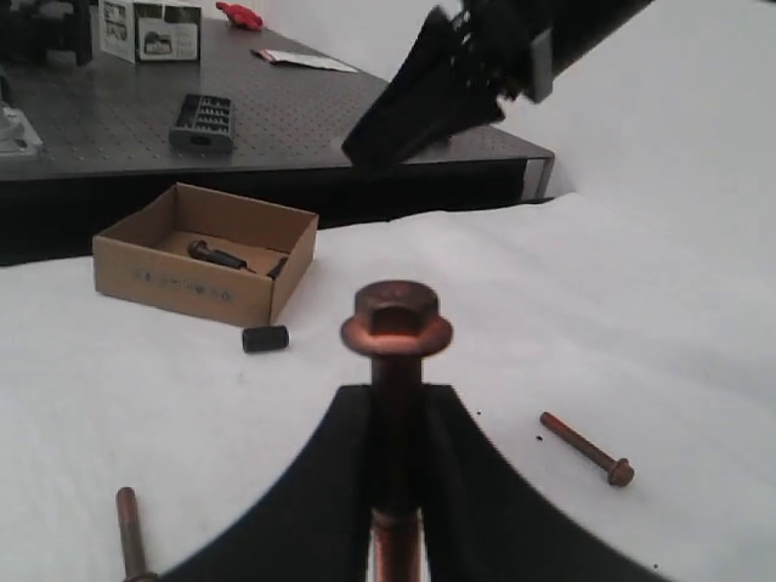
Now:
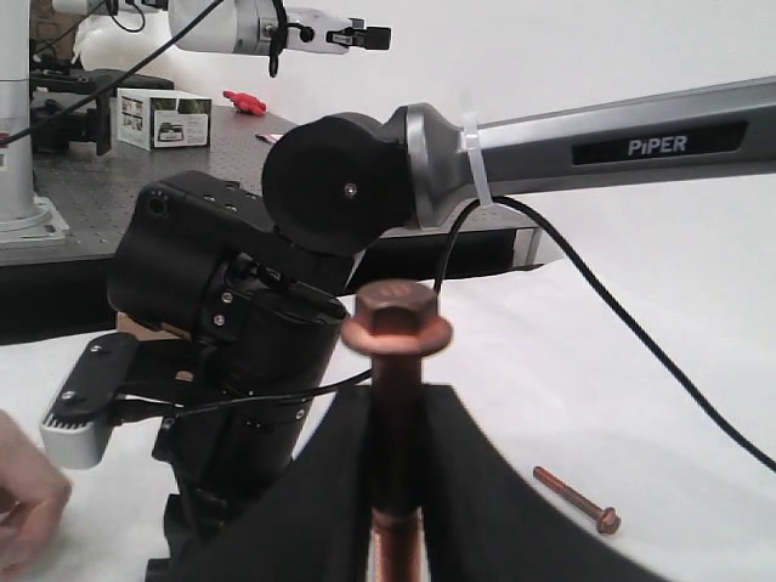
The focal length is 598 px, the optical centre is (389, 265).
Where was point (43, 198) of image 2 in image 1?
[14, 110]
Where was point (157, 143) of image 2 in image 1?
[143, 56]
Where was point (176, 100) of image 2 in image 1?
[162, 7]
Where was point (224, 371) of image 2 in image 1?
moved
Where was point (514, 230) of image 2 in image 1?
[524, 160]
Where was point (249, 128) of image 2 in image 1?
[244, 43]
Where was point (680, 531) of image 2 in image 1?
[696, 486]
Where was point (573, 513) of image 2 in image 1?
[583, 464]
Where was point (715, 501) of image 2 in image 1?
[733, 453]
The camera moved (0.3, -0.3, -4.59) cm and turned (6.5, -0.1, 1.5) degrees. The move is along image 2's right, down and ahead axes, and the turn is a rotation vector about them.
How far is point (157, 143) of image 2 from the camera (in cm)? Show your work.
In image 1: (143, 56)
Lens distortion: small
Without the rotation = (143, 56) rotated by (-6.5, 0.1, -1.5) degrees = (148, 136)
Parallax in x = 148 - 157 = -9 px, too small to triangulate
Estimated depth ≈ 106.9 cm
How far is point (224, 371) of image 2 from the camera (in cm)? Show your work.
In image 1: it moved, so can't triangulate
Estimated depth ≈ 28.0 cm
